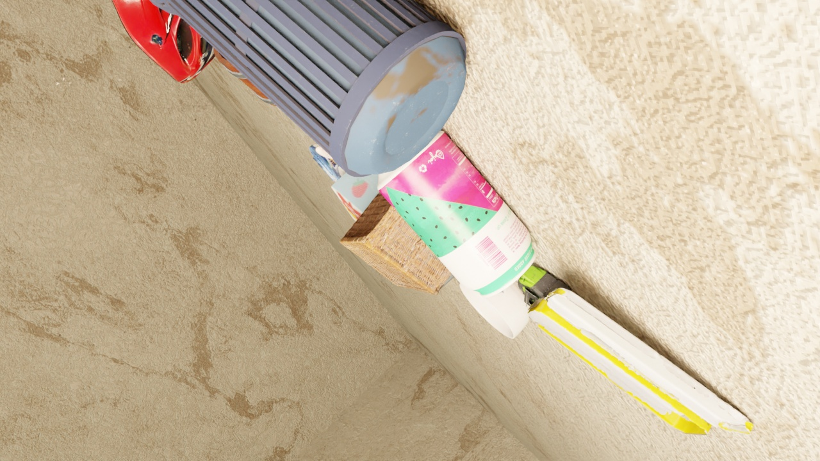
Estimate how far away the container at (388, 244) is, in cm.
77.7
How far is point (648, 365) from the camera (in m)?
0.565
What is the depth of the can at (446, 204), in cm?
59.8
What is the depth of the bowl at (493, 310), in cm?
80.5
